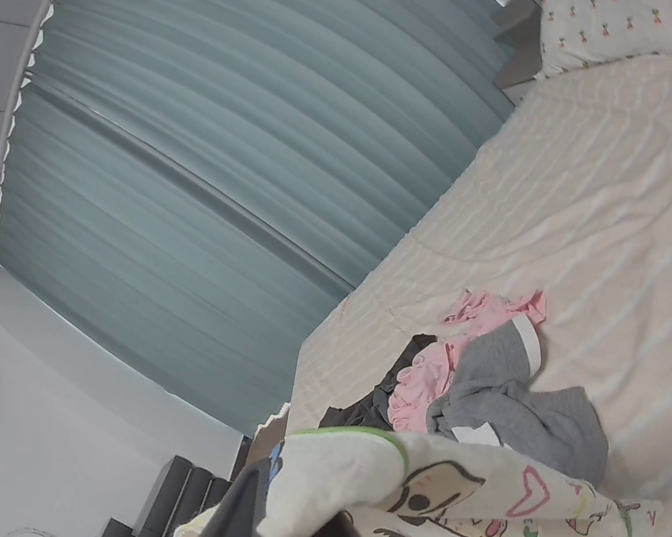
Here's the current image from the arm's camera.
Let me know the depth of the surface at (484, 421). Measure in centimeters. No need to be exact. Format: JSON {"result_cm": 37}
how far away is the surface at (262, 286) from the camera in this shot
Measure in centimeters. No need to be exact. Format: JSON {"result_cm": 166}
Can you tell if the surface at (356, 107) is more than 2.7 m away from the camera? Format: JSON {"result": false}
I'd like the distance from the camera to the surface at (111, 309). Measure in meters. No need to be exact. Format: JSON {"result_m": 1.72}
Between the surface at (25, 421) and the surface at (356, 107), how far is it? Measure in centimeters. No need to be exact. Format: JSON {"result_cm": 298}
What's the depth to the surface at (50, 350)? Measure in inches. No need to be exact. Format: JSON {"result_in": 59}
